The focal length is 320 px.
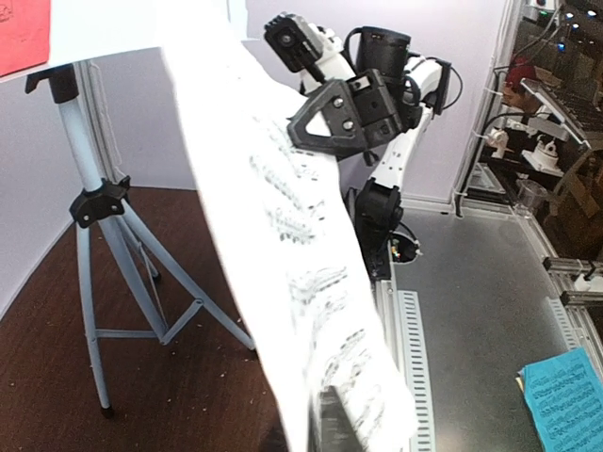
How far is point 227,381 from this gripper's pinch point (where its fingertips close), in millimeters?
393

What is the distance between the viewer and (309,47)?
0.239m

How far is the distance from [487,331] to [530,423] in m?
0.192

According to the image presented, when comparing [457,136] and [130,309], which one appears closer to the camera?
[130,309]

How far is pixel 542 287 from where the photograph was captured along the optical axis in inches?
23.25

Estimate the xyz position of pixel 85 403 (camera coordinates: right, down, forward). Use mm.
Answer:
(-347, 260, 358)

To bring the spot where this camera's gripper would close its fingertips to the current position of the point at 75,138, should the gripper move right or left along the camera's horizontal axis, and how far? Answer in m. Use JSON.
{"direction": "left", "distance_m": 0.199}

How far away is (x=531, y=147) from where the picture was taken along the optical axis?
106.0 cm

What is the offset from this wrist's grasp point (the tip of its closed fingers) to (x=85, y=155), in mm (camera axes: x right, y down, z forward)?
(-198, -123, 132)

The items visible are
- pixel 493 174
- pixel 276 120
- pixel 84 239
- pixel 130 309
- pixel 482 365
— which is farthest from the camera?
pixel 493 174

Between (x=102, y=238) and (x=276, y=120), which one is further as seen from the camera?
(x=102, y=238)

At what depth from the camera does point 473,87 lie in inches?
24.07

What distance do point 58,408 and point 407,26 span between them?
0.958 m

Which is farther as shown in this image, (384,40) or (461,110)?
(461,110)

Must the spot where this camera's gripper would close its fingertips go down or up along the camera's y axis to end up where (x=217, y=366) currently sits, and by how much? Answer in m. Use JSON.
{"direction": "down", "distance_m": 0.148}

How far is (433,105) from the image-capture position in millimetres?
552

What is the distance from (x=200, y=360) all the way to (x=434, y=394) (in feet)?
1.207

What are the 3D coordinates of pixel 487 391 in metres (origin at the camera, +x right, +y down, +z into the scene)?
(0.289, 0.253, 0.418)

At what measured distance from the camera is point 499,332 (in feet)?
1.652

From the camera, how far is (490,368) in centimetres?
45.0

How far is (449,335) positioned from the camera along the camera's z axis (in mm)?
502

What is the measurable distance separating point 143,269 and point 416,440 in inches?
22.69

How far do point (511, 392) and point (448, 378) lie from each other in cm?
12.1

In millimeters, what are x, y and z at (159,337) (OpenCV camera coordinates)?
(-228, 155, 430)

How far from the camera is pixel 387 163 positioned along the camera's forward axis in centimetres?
55.4

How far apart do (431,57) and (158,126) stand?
0.679 metres

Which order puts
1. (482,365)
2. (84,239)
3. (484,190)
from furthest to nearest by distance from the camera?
(484,190)
(482,365)
(84,239)
